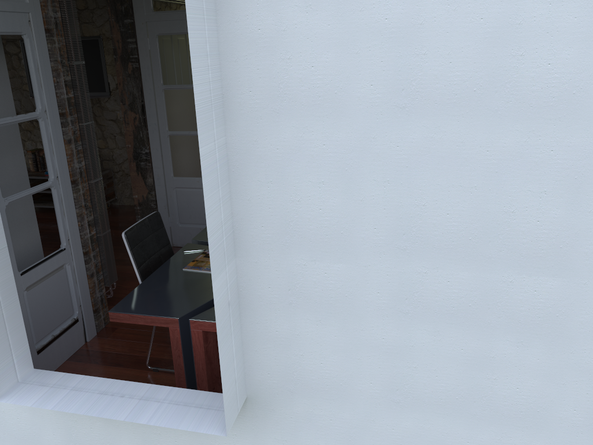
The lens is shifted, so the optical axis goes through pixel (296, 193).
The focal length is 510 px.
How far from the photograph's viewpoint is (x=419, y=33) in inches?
56.1

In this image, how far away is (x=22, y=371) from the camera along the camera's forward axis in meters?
2.10

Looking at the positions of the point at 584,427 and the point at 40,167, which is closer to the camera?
the point at 584,427

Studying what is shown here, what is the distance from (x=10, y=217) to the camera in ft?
11.0

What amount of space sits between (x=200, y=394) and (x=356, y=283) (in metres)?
0.78

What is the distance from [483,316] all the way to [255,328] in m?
0.77

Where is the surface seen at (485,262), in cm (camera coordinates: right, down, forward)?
(58, 21, 157)

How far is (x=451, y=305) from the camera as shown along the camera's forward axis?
5.36 feet

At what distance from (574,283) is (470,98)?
24.9 inches

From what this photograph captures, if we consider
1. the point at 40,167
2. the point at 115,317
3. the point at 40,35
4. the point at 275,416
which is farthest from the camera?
the point at 40,167

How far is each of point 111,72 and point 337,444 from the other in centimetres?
547

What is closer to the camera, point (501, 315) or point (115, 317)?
point (501, 315)

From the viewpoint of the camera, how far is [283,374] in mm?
1865

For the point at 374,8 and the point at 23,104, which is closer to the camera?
the point at 374,8

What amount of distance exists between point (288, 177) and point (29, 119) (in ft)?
6.93

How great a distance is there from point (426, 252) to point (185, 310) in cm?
148

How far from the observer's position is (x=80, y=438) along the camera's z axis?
2.21 metres

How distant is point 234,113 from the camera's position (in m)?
1.62

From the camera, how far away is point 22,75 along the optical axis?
6510 mm

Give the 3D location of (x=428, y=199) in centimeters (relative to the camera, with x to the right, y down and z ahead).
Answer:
(40, 2, 155)

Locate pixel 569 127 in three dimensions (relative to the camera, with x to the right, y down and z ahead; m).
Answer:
(0.75, -0.18, 1.40)

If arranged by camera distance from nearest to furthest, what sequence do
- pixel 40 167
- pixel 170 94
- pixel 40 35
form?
pixel 40 35 → pixel 170 94 → pixel 40 167

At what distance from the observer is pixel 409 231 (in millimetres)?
1598
